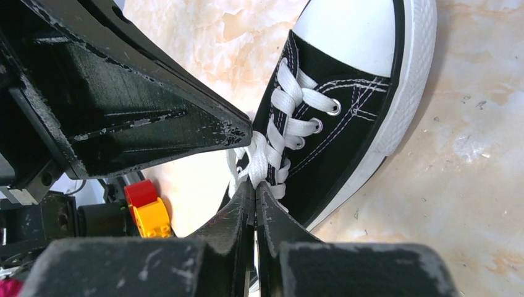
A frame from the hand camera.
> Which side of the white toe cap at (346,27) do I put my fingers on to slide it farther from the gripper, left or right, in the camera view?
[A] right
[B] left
[B] left
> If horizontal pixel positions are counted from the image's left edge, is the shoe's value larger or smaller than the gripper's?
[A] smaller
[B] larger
[B] larger
